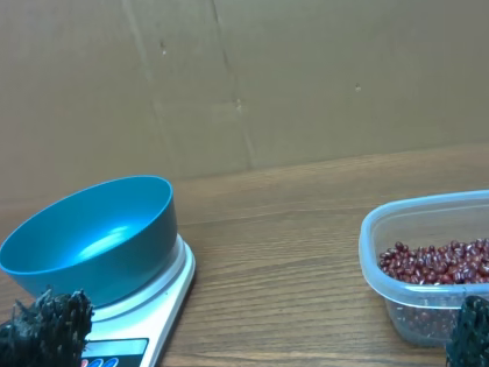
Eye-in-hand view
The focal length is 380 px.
* **hand lateral shift for the scale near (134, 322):** Left: 129 millimeters.
* **gripper tip distance to the bowl near (93, 221):** 404 millimeters.
* **the scale offset from the gripper tips along pointing direction:** 182 millimeters.
* **vertical error from the gripper's centerline to the scale, wrist view:** Down: 191 millimeters.
